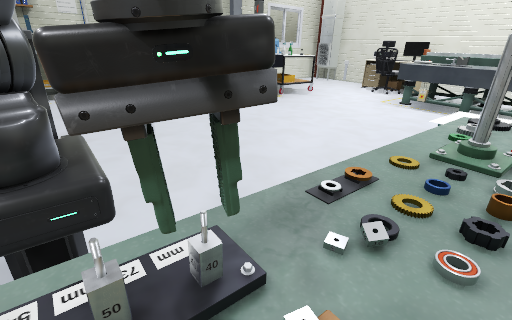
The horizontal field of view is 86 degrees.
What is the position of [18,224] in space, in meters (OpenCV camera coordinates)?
(-0.333, 0.090, 0.383)

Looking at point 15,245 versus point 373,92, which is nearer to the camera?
point 15,245

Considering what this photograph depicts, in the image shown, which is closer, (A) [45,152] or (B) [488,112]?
(A) [45,152]

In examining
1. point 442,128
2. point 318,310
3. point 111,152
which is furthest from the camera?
point 111,152

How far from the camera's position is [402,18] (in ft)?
22.871

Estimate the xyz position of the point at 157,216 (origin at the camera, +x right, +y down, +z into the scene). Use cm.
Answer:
(-6.6, 3.8, 18.3)

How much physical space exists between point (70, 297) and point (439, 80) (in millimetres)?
5705

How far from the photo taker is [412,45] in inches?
258.75

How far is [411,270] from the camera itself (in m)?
0.304

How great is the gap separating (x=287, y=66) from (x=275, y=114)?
4.960 m

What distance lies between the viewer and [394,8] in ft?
23.179

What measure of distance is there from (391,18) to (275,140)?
634.0 cm

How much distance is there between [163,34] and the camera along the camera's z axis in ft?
0.415

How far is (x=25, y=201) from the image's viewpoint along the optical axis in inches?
15.07

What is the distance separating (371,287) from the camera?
0.281m

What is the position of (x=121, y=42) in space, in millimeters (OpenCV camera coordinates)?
(-60, -53, 122)

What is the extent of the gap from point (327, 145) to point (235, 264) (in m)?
2.813

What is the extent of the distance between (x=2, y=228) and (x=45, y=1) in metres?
6.161

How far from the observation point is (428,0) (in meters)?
6.449

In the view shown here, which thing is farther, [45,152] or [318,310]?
[45,152]

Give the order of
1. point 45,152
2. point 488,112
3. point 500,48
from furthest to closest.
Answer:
point 500,48
point 488,112
point 45,152

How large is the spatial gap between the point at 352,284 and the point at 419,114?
5.050m

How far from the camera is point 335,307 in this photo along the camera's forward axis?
0.258 m
